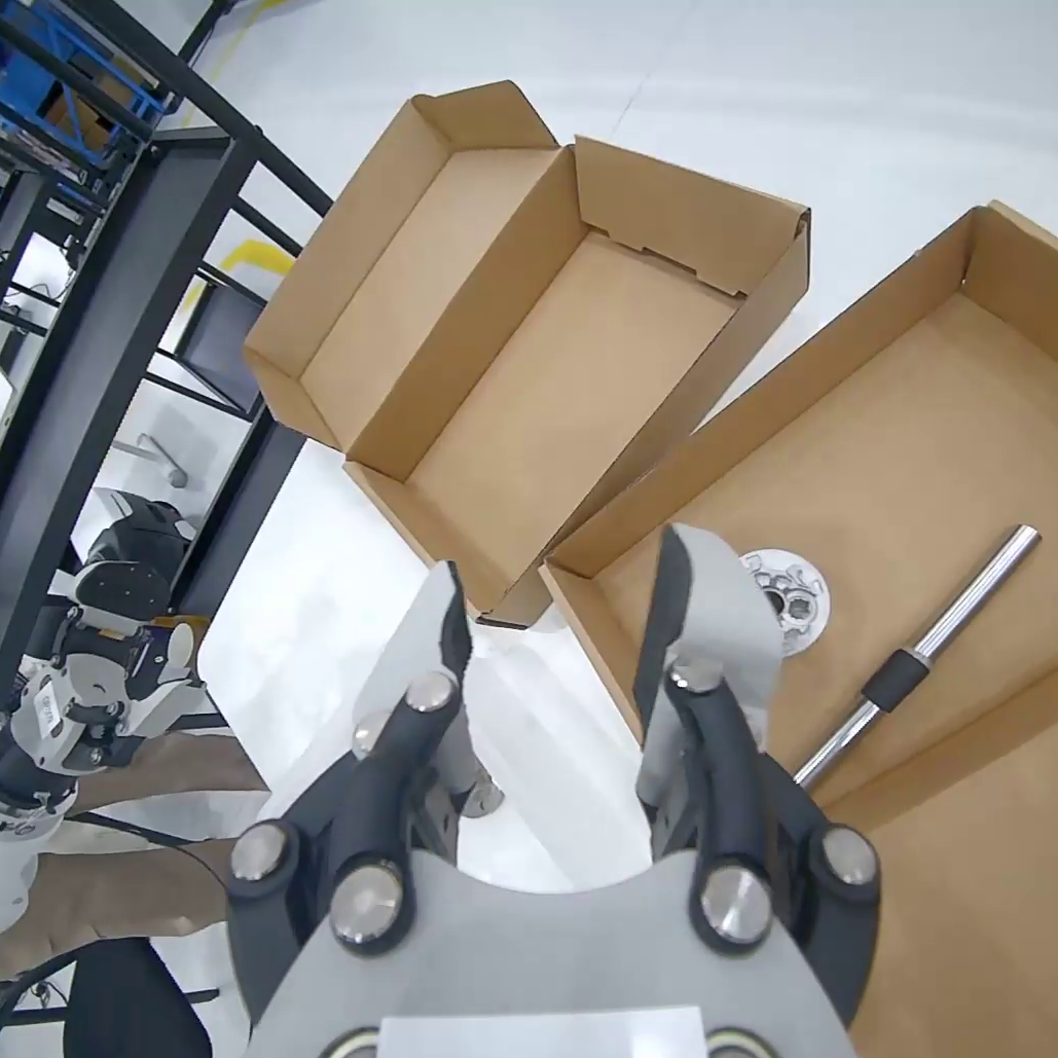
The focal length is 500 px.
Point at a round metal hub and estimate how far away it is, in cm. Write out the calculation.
Pixel: (790, 605)
Edge pixels: (773, 549), (814, 641)
Size in the image = sqrt((814 - 773)^2 + (641 - 549)^2) = 101 px
Actual size: about 5.4 cm
Depth = focal length * actual size / size in the image = 500 * 5.4 / 101 = 26.7 cm
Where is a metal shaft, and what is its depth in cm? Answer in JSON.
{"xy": [921, 658], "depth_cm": 26.2}
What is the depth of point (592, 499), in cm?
32.0
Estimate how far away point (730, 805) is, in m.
0.07
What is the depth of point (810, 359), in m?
0.29
